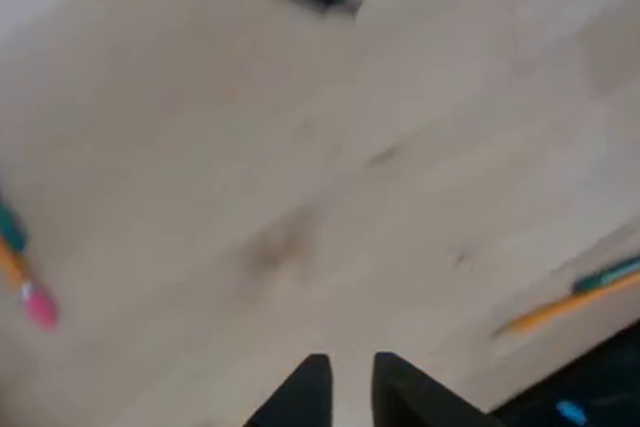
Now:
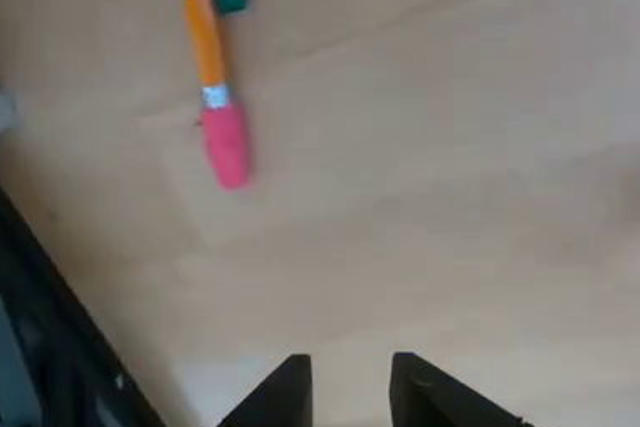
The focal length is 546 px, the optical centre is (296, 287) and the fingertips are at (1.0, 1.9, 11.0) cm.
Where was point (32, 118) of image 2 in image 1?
out of view
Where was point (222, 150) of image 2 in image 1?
[39, 312]
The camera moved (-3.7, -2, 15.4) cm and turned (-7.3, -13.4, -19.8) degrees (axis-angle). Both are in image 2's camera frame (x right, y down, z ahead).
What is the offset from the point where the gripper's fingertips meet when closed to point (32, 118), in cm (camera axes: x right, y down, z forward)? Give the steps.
In image 1: out of view, so can't triangulate
Depth by eye ~ 16.4 cm
Right of the camera = (x - centre x) * depth / focal length = (32 - 296) * 16.4 / 546 = -7.9 cm
Down from the camera = (y - centre y) * depth / focal length = (118 - 287) * 16.4 / 546 = -5.1 cm
From the fingertips = (right, down, depth) - fingertips = (-7.9, -5.1, 16.4) - (1.0, 1.9, 11.0) = (-8.9, -7.0, 5.4) cm
Between the fingers? no
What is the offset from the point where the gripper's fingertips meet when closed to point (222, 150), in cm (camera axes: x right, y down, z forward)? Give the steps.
In image 1: (39, 312)
Lens distortion: small
Corrected for the turn = (39, 312) rotated by (7.3, 13.4, 19.8) degrees = (195, 182)
Parallax in y = 182 - 150 = 32 px
Pixels from centre = 182 - 287 = -105 px
Depth = (focal length * move down - pixels from centre * move ahead) / parallax = (546 * (-2) - (-105) * 15.4) / 32 = (-1092 - (-1617)) / 32 = 525 / 32 = 16.4 cm
Right of the camera = (x - centre x) * depth / focal length = (222 - 296) * 16.4 / 546 = -2.2 cm
Down from the camera = (y - centre y) * depth / focal length = (150 - 287) * 16.4 / 546 = -4.1 cm
From the fingertips = (right, down, depth) - fingertips = (-2.2, -4.1, 16.4) - (1.0, 1.9, 11.0) = (-3.2, -6.0, 5.4) cm
Between the fingers? no
